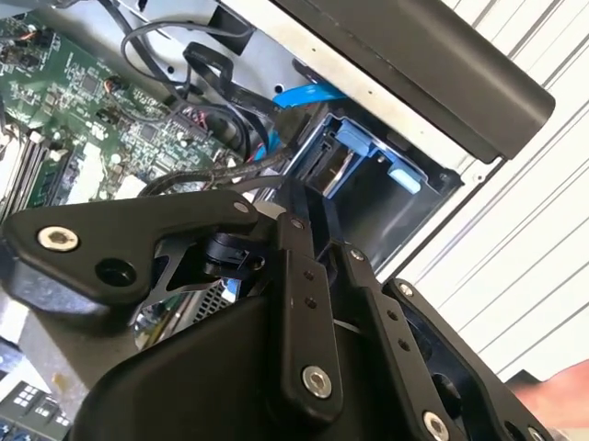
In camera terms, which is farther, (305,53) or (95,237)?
(305,53)

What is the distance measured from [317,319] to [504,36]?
29.6 centimetres

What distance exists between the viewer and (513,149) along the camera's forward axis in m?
0.15

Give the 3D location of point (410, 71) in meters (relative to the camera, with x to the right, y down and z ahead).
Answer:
(0.047, -0.059, 0.144)

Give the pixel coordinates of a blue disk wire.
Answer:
(308,95)

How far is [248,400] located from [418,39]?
14.0 cm

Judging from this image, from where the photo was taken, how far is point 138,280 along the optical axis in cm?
7.0

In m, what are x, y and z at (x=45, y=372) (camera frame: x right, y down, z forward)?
(-0.044, 0.028, 0.064)

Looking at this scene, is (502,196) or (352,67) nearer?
(352,67)

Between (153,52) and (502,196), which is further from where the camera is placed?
(502,196)

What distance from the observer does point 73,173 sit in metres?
0.34

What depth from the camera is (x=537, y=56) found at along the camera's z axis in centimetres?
27.6

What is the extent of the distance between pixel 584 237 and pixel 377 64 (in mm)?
309

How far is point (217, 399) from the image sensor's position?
0.06 m

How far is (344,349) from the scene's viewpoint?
0.282 ft

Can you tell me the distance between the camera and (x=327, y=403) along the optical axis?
6.3 centimetres

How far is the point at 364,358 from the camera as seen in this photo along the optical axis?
8.6 cm

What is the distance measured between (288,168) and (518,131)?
0.10 metres
